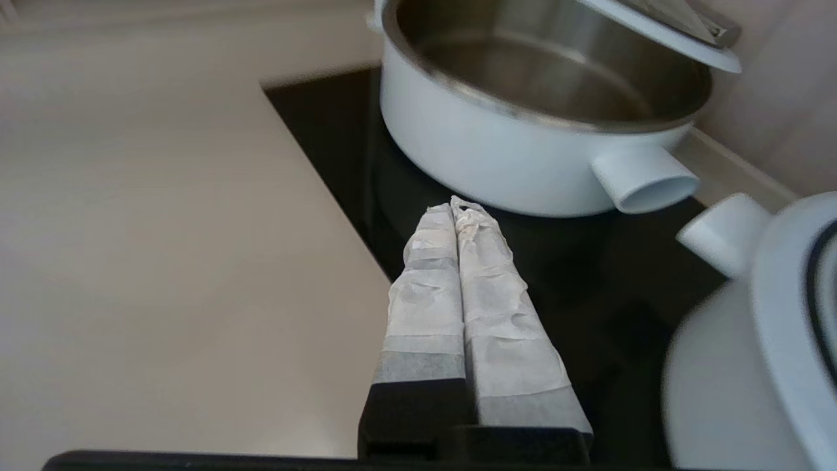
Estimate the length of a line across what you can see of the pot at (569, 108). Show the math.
Actual span ≈ 30.6 cm
Endpoints: (381, 108), (701, 108)
Span in pixels = 701 - 381 = 320 px
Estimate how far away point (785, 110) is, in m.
0.46
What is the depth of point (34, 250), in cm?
32.1
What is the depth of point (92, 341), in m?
0.28
